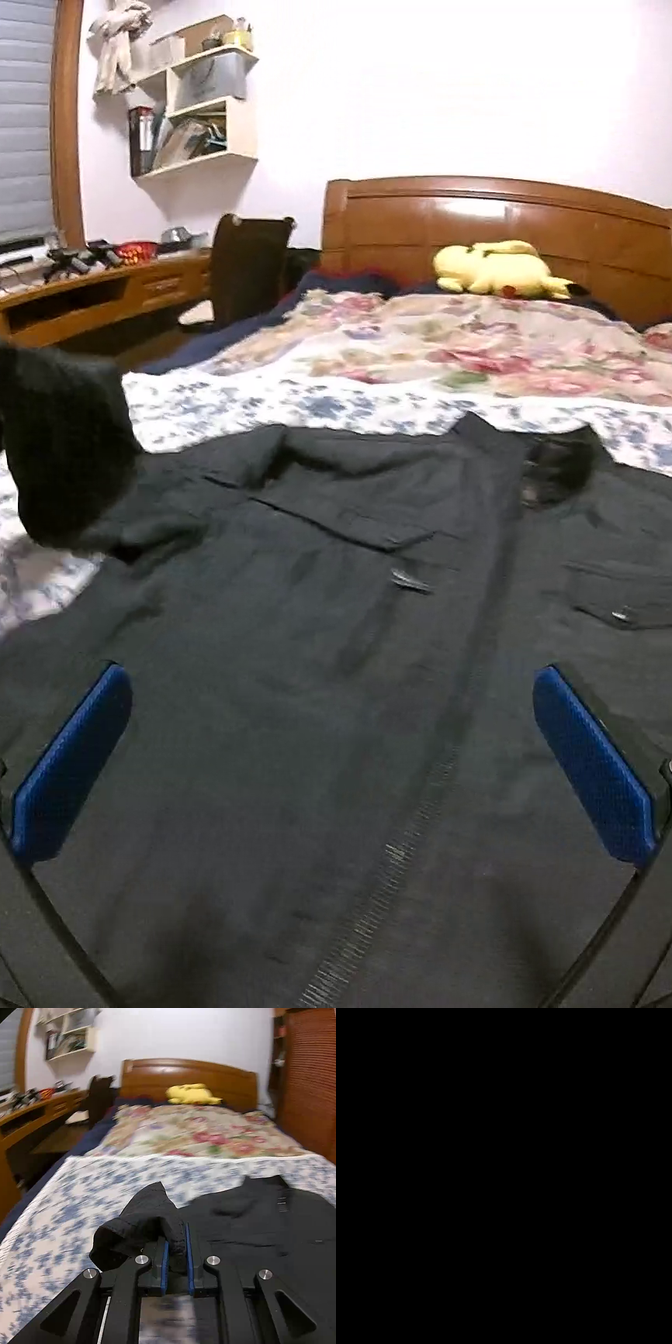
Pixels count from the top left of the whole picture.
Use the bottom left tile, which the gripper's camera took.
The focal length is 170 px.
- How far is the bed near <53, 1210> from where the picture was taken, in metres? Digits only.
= 0.358
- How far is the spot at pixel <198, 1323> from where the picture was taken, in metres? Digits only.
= 0.168
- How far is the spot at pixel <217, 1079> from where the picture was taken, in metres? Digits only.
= 1.439
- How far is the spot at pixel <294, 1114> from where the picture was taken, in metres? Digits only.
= 1.075
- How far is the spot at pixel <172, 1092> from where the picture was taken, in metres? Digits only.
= 1.347
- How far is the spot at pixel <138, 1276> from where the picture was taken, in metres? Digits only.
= 0.068
